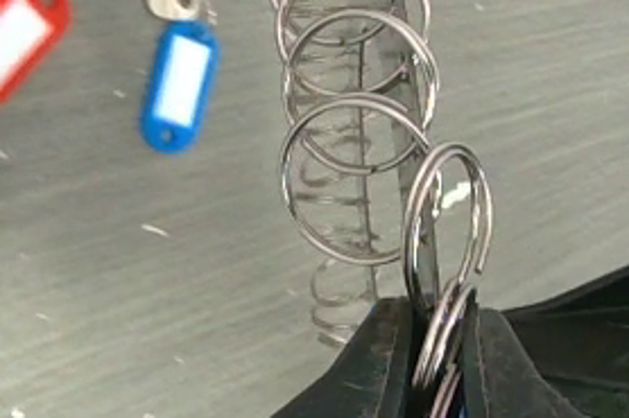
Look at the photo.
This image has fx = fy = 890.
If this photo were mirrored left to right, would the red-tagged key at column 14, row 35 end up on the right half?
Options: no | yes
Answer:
yes
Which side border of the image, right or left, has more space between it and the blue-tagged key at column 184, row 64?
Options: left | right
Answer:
right
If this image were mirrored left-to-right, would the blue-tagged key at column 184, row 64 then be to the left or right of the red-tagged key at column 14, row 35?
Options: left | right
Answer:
left
